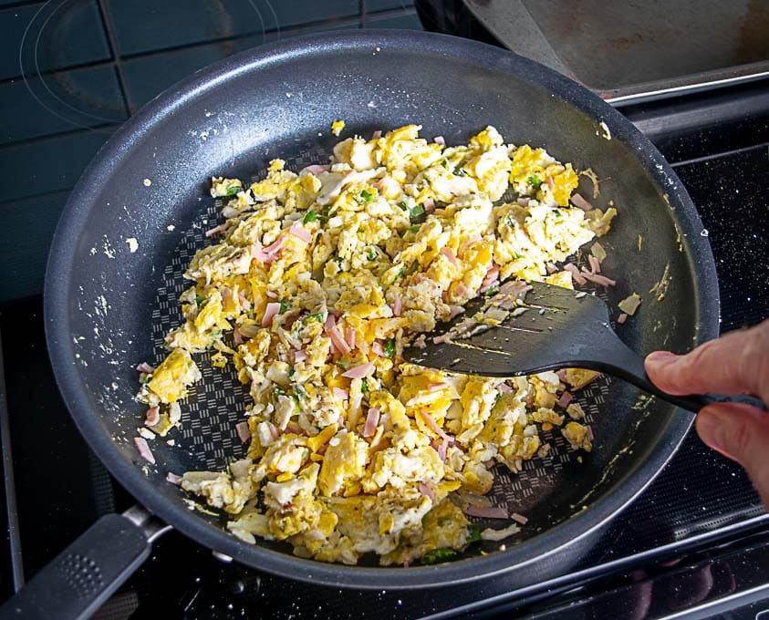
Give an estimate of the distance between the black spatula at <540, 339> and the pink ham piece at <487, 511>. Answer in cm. ~7.9 cm
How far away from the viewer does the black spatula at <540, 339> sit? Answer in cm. 50.5 cm or so.
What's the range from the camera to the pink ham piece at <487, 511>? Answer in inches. 19.9 in or so.
